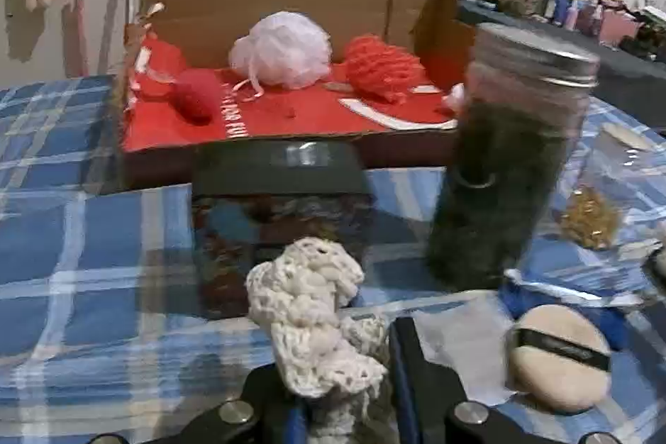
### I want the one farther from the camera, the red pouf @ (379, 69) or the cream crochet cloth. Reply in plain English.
Farther: the red pouf

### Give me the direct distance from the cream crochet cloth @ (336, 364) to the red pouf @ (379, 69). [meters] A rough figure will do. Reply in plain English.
~0.36 m

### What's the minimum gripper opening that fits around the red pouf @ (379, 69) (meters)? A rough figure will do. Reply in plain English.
About 0.08 m.

